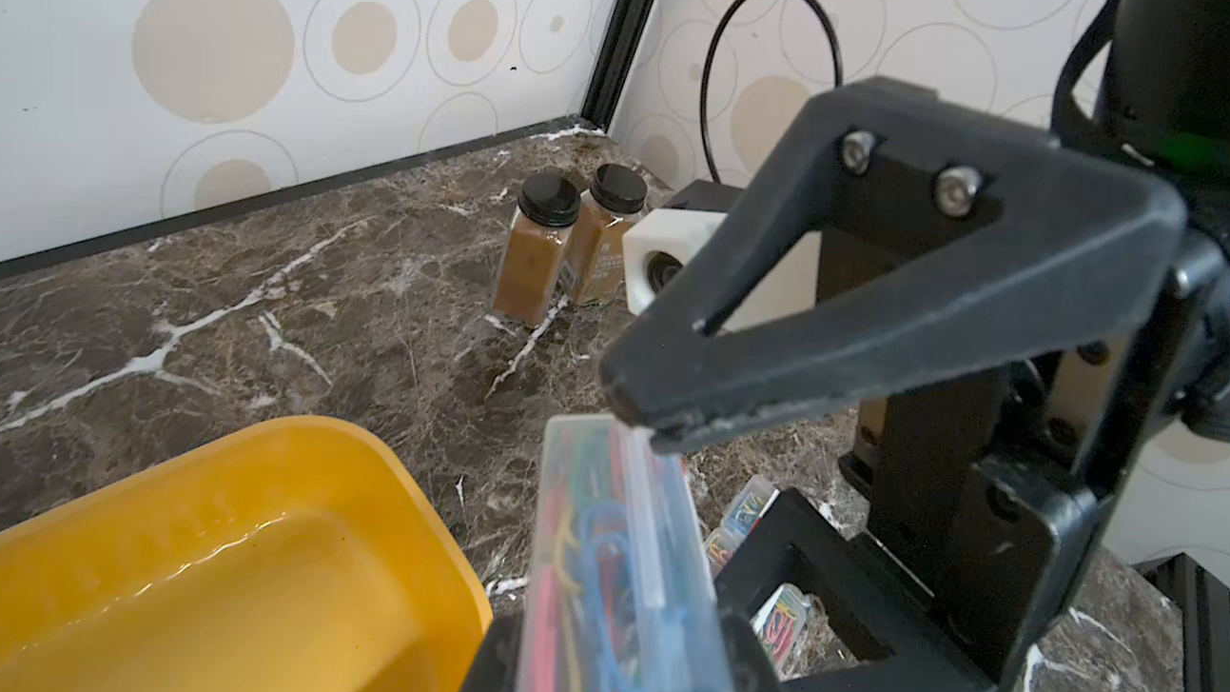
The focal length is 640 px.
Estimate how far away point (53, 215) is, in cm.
42.1
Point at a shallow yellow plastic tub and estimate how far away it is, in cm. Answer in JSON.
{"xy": [178, 666], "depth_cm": 27.9}
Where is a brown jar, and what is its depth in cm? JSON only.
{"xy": [546, 214], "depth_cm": 43.1}
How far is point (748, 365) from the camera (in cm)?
9.3
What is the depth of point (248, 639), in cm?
29.4
